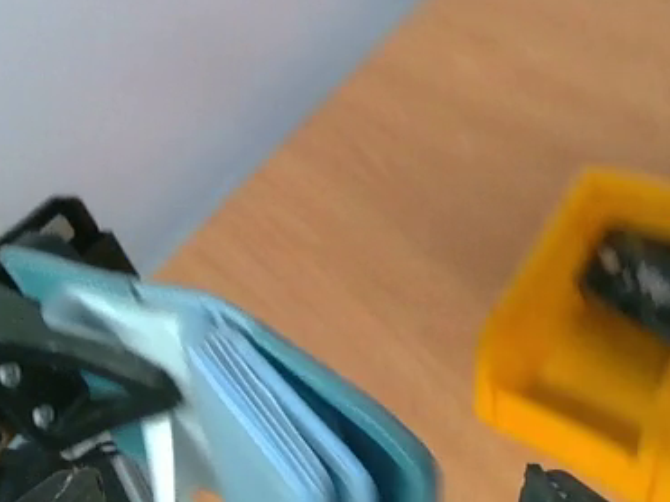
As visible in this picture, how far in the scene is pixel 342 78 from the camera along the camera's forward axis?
34.44 inches

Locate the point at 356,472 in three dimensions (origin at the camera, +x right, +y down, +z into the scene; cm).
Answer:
(0.4, 4.3, 13.8)

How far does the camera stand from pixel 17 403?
0.234 metres

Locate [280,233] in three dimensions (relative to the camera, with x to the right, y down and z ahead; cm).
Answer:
(-5.5, -1.7, 71.2)

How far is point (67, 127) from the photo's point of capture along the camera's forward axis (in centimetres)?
72.0

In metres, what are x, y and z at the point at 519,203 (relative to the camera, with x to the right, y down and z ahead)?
(0.151, -0.039, 0.591)

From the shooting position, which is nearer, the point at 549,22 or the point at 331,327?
the point at 331,327

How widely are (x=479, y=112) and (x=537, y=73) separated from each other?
0.205ft

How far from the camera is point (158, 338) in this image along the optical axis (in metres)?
0.194

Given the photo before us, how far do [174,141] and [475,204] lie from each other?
1.182 feet

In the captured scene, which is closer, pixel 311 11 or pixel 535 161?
pixel 535 161

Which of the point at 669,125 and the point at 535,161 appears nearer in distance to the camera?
the point at 669,125

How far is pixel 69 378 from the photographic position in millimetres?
238

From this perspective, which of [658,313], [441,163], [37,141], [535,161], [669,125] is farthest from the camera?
[37,141]

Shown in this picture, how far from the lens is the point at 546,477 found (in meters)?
0.091

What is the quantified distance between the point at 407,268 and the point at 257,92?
1.071 feet

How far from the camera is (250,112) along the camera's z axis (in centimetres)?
82.7

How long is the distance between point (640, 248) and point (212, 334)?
383 millimetres

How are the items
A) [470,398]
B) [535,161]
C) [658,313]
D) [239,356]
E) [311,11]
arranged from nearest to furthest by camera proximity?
[239,356] → [658,313] → [470,398] → [535,161] → [311,11]

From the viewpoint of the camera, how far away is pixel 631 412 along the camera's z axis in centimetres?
45.6

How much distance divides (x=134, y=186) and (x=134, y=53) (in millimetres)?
149

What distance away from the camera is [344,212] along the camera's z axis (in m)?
0.686

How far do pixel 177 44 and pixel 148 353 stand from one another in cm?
60.6
